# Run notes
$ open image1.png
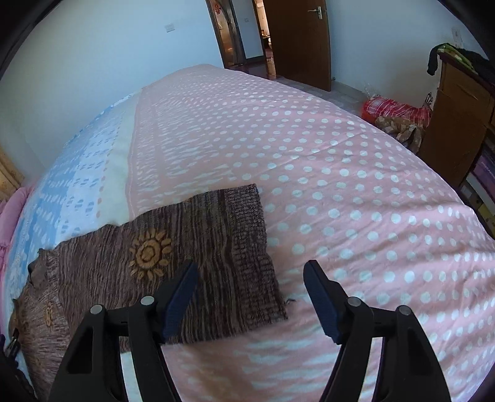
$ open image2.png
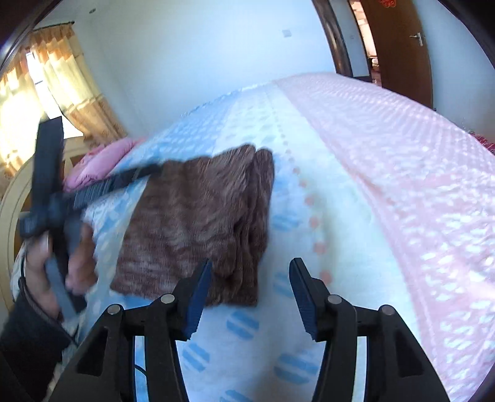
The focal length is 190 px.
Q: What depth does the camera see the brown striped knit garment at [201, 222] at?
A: about 230 mm
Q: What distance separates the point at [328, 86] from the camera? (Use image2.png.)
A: about 555 mm
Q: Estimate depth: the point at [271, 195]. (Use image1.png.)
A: about 205 mm
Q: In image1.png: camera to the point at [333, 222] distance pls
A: about 173 mm
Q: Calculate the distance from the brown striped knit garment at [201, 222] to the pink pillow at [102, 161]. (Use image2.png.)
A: about 1198 mm
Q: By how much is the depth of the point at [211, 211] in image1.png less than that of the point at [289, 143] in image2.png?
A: 114 mm
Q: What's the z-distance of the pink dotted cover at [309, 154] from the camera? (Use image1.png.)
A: about 232 mm
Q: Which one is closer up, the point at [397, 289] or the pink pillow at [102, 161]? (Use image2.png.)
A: the point at [397, 289]
